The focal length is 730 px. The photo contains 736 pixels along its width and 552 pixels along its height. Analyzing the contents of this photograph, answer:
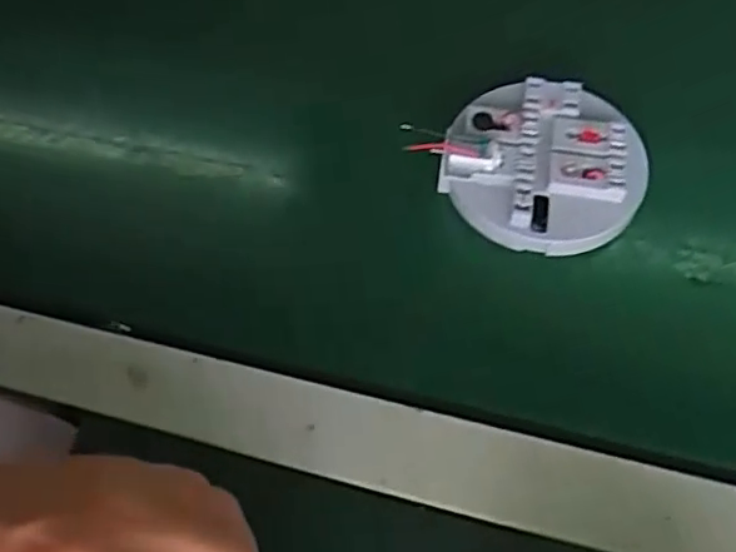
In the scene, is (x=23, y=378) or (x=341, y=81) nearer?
(x=23, y=378)

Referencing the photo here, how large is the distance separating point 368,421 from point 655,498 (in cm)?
12.2

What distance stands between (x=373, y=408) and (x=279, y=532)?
0.070 meters

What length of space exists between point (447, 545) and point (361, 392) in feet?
0.241

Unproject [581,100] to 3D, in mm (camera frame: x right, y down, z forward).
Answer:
(116, -97, 406)

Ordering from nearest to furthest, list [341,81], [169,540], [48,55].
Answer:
[169,540] → [341,81] → [48,55]

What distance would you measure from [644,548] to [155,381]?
221mm

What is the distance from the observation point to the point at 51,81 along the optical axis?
2.805ft

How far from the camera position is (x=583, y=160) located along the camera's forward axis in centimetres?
39.0

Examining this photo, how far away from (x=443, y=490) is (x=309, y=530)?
0.209 feet

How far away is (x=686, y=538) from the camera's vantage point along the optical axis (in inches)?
12.56

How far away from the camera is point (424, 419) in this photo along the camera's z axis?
1.120 ft

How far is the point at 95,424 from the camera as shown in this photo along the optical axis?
339mm

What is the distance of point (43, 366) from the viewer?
0.351m

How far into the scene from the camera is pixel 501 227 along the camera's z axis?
379mm

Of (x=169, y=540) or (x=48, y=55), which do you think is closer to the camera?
(x=169, y=540)

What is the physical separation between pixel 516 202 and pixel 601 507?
145 mm

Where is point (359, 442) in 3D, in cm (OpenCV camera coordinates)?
(-0.5, 7.3, 33.7)

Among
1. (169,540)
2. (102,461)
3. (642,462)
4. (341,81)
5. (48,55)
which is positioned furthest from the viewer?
(48,55)

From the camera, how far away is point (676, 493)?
0.326 meters

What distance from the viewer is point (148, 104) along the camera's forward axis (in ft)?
2.804

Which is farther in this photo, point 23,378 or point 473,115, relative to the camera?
point 473,115

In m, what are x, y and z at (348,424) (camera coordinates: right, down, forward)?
(-0.010, 0.067, 0.341)
